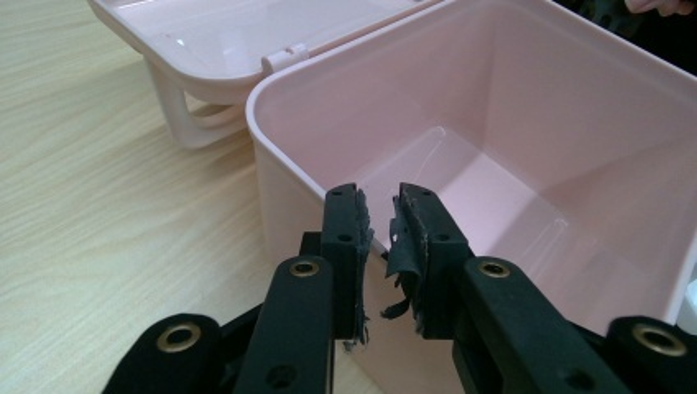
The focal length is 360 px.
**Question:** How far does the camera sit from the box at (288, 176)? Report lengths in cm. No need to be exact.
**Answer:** 12 centimeters.

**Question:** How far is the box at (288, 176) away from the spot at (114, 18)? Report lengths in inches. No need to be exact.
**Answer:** 6 inches.

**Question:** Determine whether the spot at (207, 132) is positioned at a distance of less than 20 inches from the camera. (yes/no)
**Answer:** Yes.

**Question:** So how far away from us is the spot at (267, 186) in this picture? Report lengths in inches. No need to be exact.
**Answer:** 6 inches.

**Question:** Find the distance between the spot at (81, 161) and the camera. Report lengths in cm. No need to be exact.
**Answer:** 25 centimeters.

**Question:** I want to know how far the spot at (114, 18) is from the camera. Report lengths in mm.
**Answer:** 196 millimeters.

